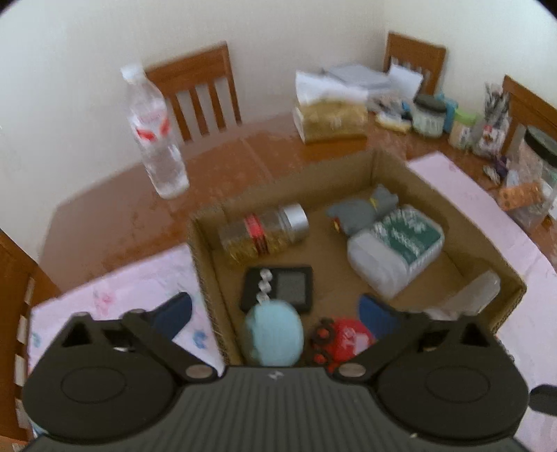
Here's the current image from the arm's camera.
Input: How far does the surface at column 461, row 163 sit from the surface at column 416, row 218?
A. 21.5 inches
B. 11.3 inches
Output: B.
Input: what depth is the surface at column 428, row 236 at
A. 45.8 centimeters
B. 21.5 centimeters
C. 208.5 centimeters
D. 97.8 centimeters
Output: B.
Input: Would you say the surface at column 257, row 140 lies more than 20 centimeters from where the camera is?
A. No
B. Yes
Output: B.
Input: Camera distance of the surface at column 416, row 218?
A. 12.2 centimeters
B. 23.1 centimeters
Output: B.
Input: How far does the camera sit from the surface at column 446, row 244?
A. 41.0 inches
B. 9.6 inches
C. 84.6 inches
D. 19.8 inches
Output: B.
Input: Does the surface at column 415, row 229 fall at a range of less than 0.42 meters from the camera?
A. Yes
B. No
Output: A.
